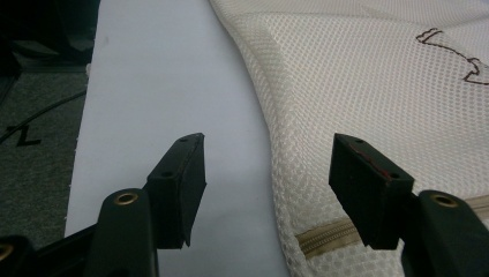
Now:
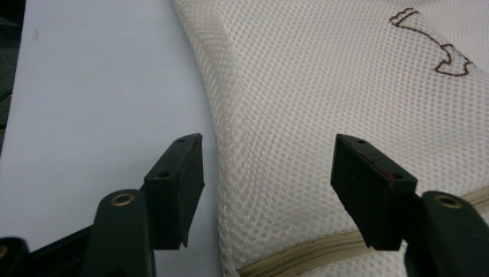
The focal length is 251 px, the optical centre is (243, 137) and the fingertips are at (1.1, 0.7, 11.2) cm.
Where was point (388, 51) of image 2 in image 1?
[416, 63]
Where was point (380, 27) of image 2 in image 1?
[407, 43]
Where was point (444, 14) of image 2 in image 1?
[467, 36]
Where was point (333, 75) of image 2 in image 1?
[368, 81]
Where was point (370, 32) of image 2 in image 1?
[399, 47]
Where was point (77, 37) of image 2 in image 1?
[140, 43]
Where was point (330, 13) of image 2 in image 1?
[362, 29]
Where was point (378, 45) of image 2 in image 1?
[407, 58]
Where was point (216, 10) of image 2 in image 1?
[263, 23]
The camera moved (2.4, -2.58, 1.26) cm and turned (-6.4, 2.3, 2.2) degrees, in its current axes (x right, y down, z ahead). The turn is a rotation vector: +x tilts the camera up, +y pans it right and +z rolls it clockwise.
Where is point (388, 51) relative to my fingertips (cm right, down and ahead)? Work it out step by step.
Match in image 1: (416, 63)
Lens distortion: small
With the camera's turn undone = (416, 63) rotated by (6.4, -2.3, -2.2) degrees = (405, 27)
Disparity in y = 27 − 51 = -24 px
Pixels from centre = 27 − 137 = -110 px
Depth = (focal length × move down − pixels from centre × move ahead) ÷ disparity = (251 × (-2.58) − (-110) × 1.26) ÷ (-24) = (-647.58 − (-138.6)) ÷ (-24) = -508.98 ÷ (-24) = 21.2 cm
Right of the camera ≈ 12.4 cm
Down from the camera ≈ -7.4 cm
Offset = (right, down, depth) − fingertips = (12.4, -7.4, 21.2) − (1.1, 0.7, 11.2) = (11.3, -8.1, 10.0) cm
Is that point where the fingertips would close? no
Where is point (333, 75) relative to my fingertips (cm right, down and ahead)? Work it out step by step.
Match in image 1: (368, 81)
Lens distortion: small
With the camera's turn undone = (368, 81) rotated by (6.4, -2.3, -2.2) degrees = (357, 47)
Disparity in y = 47 − 75 = -28 px
Pixels from centre = 47 − 137 = -90 px
Depth = (focal length × move down − pixels from centre × move ahead) ÷ disparity = (251 × (-2.58) − (-90) × 1.26) ÷ (-28) = (-647.58 − (-113.4)) ÷ (-28) = -534.18 ÷ (-28) = 19.1 cm
Right of the camera = (x − centre x) × depth ÷ focal length = (333 − 243) × 19.1 ÷ 251 = 6.8 cm
Down from the camera = (y − centre y) × depth ÷ focal length = (75 − 137) × 19.1 ÷ 251 = -4.7 cm
Offset = (right, down, depth) − fingertips = (6.8, -4.7, 19.1) − (1.1, 0.7, 11.2) = (5.7, -5.4, 7.9) cm
Is that point where the fingertips would close? no
